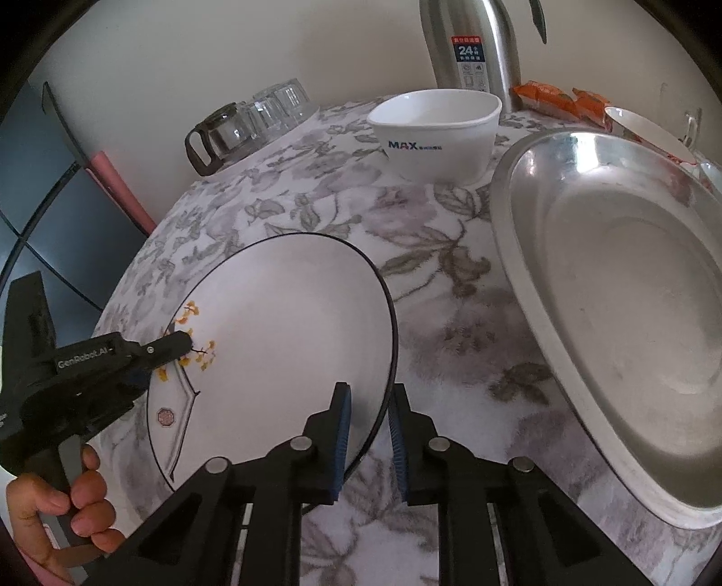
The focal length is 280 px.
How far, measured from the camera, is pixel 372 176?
236mm

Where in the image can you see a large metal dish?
[622, 315]

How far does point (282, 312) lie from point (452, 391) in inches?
4.52

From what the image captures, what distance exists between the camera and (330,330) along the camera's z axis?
0.519 ft

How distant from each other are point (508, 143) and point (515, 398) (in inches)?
10.07

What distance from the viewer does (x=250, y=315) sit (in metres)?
0.184

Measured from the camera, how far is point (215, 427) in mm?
151

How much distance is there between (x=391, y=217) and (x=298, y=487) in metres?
0.186

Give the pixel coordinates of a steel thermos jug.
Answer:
[474,45]

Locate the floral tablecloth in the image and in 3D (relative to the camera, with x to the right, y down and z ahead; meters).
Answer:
(432, 288), at (0.039, -0.017, 0.158)

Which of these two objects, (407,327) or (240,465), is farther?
(407,327)

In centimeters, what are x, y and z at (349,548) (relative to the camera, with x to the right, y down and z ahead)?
(-0.8, 11.0, 9.8)

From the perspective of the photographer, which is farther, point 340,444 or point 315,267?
point 315,267

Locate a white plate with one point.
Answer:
[280,325]

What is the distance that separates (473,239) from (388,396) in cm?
11.8

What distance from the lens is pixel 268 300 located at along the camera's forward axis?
0.183m

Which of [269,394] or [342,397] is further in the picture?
[269,394]

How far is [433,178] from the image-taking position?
0.658 feet

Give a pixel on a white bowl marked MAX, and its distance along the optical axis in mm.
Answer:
[435,133], 155 mm

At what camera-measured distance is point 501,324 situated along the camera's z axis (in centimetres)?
13.4

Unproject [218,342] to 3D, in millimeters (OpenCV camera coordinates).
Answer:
(-108, 18, 183)

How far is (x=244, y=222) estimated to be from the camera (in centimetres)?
27.0
